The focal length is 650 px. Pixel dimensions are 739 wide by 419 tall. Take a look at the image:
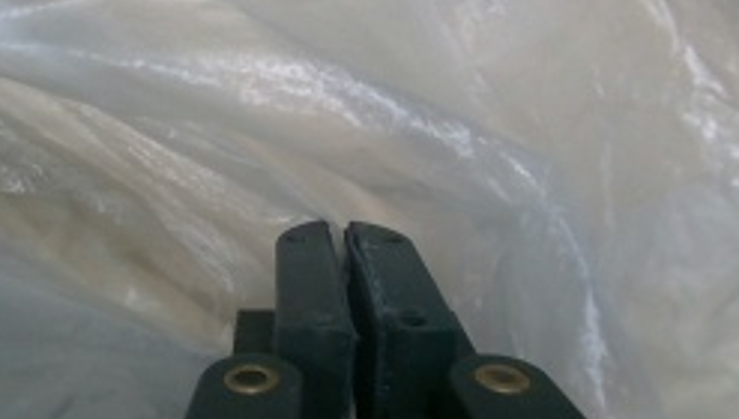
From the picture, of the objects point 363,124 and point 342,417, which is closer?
point 342,417

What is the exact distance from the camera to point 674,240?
5.02 inches

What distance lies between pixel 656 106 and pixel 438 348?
0.263ft

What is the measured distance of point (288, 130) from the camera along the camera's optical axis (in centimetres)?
11.6

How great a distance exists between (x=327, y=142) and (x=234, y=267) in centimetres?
2.8

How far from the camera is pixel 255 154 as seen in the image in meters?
0.115

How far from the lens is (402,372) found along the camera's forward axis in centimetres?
7.6

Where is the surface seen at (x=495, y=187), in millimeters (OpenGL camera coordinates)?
(22, 4, -122)

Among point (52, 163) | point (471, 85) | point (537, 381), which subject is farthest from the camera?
point (471, 85)

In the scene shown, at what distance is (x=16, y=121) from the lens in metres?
0.105

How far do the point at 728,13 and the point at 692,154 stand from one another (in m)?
0.028

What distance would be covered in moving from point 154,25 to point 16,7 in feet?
0.079

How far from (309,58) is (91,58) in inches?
1.53

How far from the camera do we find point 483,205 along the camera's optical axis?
12.3 cm

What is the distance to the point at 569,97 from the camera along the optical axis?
132 millimetres

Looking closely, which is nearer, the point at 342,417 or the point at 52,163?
the point at 342,417

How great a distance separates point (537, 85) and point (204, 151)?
6.5 centimetres

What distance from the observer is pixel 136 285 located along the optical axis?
0.377 ft

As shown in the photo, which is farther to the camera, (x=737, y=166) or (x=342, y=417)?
(x=737, y=166)

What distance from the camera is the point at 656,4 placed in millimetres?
134

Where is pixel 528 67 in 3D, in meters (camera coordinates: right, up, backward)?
(0.030, 0.027, -0.132)

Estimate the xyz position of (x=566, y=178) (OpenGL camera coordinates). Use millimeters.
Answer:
(36, 6, -127)

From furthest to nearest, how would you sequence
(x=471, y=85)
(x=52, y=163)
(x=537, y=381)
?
(x=471, y=85) > (x=52, y=163) > (x=537, y=381)
